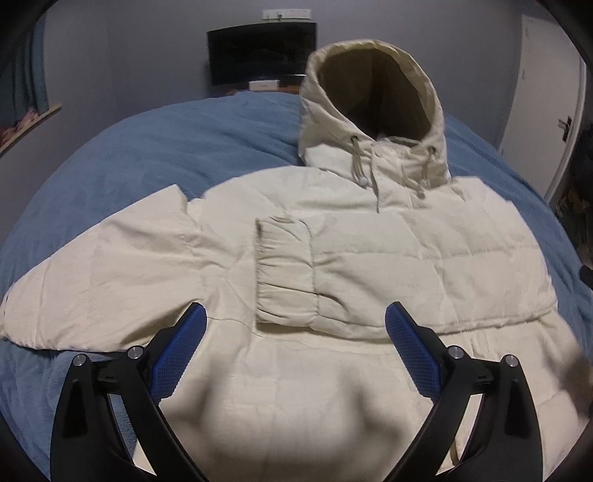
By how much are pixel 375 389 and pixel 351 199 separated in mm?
231

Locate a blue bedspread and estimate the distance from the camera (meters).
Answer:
(148, 148), 0.437 meters

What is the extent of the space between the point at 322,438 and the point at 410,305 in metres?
0.137

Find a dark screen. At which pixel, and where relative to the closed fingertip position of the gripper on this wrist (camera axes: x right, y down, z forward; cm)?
[263, 52], offset (-22.2, -127.8, 95.6)

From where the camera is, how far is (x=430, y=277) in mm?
209

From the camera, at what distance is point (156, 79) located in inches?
45.34

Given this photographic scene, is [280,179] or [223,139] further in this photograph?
[223,139]

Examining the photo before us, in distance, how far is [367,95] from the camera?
374 millimetres

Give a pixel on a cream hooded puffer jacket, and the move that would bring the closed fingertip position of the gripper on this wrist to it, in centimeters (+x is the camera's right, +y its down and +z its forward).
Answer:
[371,260], offset (7.0, -1.9, 7.8)

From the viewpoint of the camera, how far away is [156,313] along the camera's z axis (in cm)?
16.4

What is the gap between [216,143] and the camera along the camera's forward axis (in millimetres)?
433

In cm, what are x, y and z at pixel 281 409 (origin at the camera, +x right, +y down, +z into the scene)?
(-1.2, 11.9, 13.2)

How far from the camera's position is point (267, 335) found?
181 millimetres

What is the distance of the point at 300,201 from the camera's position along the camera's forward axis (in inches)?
11.47

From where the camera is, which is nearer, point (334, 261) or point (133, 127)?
point (334, 261)

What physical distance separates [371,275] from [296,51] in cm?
156.6

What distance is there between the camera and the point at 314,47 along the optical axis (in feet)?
3.531

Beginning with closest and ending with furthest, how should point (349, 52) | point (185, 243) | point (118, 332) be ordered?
1. point (118, 332)
2. point (185, 243)
3. point (349, 52)

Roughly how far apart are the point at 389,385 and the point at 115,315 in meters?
0.255

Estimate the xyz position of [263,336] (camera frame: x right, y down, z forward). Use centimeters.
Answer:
(-2.9, 7.9, 17.9)
